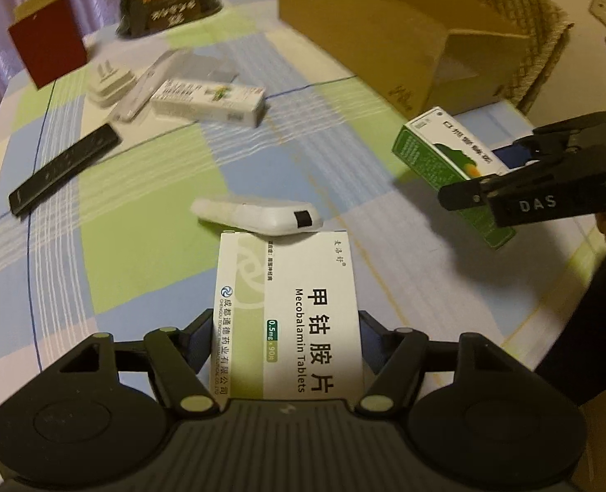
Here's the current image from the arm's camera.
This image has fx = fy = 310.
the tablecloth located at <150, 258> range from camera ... 22 cm
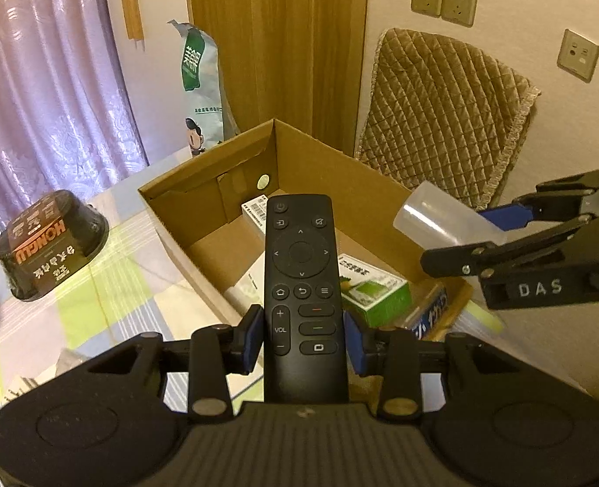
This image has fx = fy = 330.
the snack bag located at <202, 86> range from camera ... 40 cm
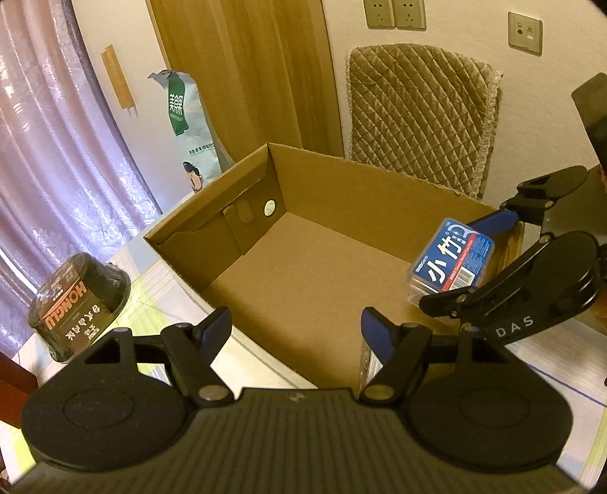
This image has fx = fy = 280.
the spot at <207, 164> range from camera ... 39 cm
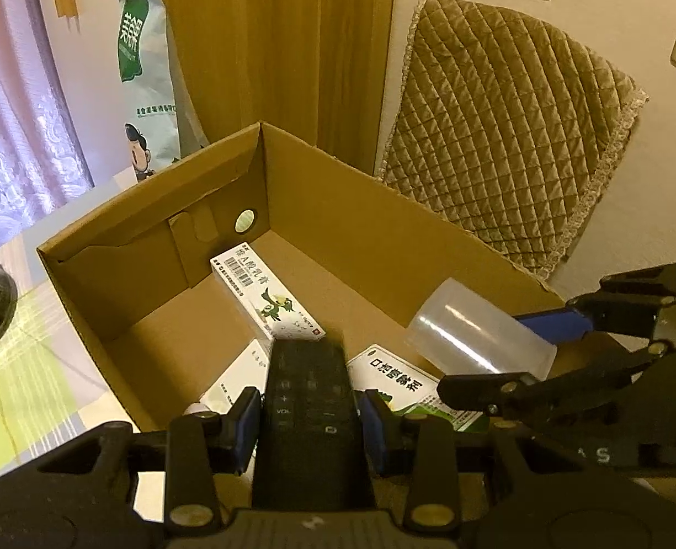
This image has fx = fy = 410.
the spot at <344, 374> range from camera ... 15 cm
